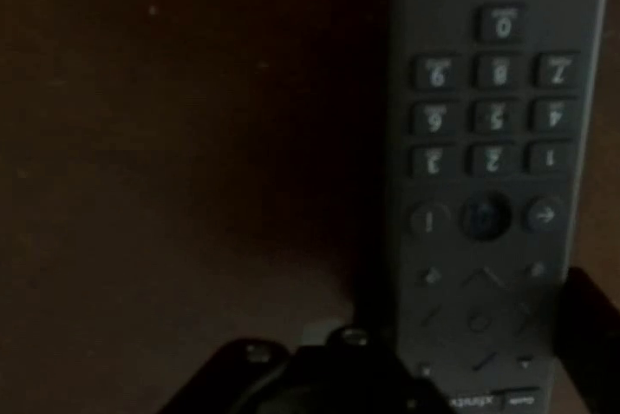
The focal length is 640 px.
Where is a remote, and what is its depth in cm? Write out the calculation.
Pixel: (492, 183)
Endpoints: (386, 157), (578, 185)
Size in pixels = sqrt((578 - 386)**2 + (185 - 157)**2) = 194 px
Real size ~ 4.4 cm
Distance = focal length * real size / size in pixels = 640 * 4.4 / 194 = 14.5 cm
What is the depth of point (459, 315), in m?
0.15
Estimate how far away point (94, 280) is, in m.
0.17
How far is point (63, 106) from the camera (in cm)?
15.1
